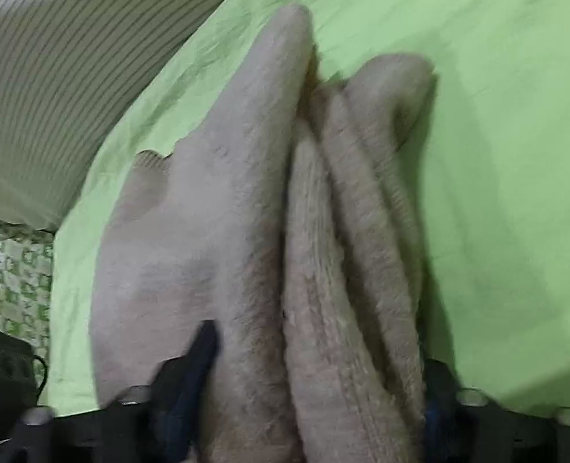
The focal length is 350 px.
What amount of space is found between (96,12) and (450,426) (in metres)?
0.353

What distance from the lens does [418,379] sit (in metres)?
0.081

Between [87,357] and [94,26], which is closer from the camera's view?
[94,26]

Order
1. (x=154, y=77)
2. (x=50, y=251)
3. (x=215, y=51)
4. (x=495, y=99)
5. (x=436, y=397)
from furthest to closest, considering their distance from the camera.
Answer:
(x=50, y=251) > (x=154, y=77) > (x=215, y=51) > (x=495, y=99) > (x=436, y=397)

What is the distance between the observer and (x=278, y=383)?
0.278 feet

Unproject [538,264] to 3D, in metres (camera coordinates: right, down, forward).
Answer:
(0.079, 0.010, 0.089)

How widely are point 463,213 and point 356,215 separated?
0.140 feet

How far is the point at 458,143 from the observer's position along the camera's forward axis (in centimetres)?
11.5

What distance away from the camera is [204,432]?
8.1 centimetres

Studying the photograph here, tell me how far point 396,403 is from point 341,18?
0.183 meters

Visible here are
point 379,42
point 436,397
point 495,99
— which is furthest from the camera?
point 379,42

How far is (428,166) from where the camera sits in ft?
0.402

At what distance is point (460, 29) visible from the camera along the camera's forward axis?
0.117 meters

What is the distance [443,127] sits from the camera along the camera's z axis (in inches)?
4.72

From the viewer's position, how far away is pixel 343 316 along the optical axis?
0.083 m

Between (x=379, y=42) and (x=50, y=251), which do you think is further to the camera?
(x=50, y=251)

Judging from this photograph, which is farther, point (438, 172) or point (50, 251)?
point (50, 251)

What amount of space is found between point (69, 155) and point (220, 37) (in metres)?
0.301

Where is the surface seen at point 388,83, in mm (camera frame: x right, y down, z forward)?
(38, -55, 119)

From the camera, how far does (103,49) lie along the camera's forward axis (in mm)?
268

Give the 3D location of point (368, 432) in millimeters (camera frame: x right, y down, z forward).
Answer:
(18, 45, 68)

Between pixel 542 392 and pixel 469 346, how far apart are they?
0.103 feet
